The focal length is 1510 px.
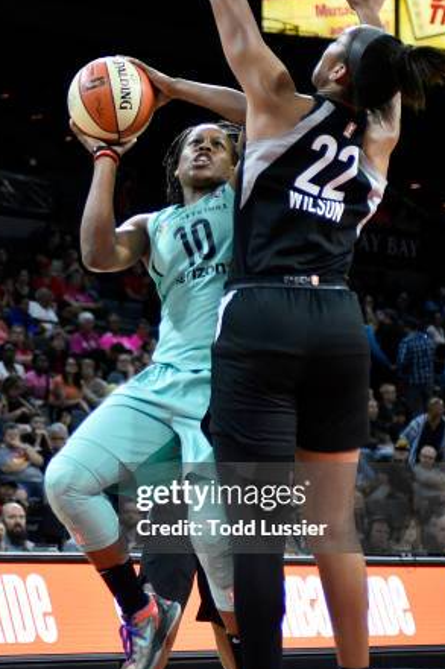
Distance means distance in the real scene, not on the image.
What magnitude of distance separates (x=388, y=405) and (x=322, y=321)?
1368cm

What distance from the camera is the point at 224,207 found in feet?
17.5

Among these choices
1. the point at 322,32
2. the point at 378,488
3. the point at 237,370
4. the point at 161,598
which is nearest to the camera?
the point at 237,370

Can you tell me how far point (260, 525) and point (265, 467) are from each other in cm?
19

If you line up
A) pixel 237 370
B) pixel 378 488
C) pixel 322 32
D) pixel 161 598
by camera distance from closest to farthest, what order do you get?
pixel 237 370 → pixel 161 598 → pixel 378 488 → pixel 322 32

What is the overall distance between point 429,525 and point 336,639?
857cm

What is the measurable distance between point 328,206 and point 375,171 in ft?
0.85

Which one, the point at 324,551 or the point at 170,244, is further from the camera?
the point at 170,244

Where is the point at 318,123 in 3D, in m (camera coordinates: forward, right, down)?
(4.23, 0.27, -0.59)

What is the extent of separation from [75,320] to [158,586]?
12717 mm

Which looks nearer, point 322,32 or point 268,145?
point 268,145

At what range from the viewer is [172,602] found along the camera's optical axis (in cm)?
517

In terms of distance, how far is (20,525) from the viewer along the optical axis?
37.7ft

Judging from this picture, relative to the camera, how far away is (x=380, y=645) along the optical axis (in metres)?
11.6

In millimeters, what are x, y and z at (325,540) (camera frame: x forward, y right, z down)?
(4250, 291, 580)

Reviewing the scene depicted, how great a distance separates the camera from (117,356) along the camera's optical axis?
55.3 ft

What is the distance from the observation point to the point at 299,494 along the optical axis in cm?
433

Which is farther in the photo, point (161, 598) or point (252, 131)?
point (161, 598)

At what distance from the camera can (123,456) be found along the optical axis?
509cm

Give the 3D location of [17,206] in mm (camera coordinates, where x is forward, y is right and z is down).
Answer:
(21467, -2924, -1830)

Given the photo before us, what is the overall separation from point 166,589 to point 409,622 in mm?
6937

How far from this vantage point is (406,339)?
62.9 ft

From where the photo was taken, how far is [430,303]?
23.8m
